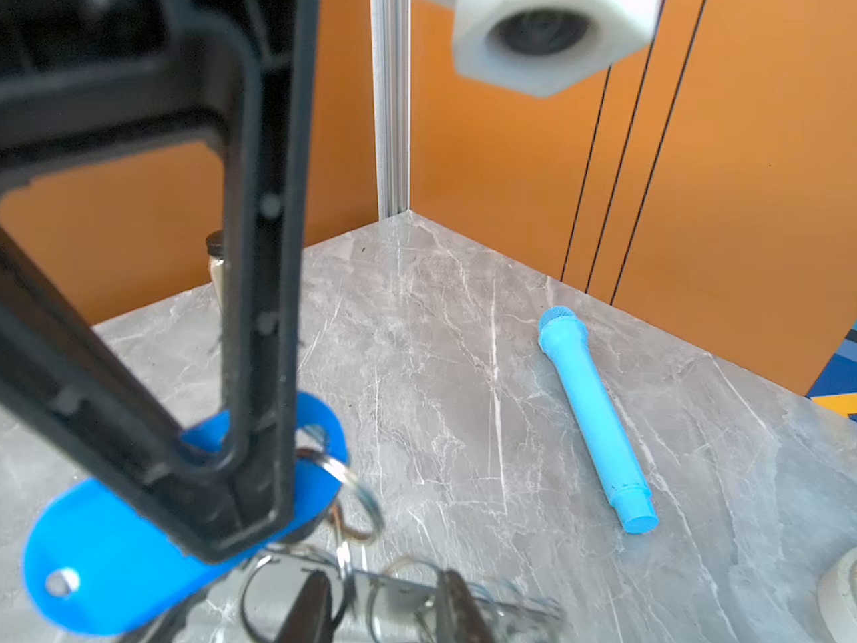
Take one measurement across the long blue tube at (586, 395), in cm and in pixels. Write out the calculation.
Actual span ≈ 22.4 cm
Opposite edges: (552, 307), (640, 532)
Apparent span = √((640 − 552)² + (532 − 307)²) = 242 px
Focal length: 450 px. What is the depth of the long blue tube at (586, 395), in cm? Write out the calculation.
Distance from the camera = focal length × actual span ÷ apparent span = 450 × 22.4 ÷ 242 = 41.7 cm
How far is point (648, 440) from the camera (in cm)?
40.7
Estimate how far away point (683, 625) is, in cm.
29.2
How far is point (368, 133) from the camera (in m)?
0.74
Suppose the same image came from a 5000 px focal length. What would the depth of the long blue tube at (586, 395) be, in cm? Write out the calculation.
Distance from the camera = focal length × actual span ÷ apparent span = 5000 × 22.4 ÷ 242 = 462.8 cm
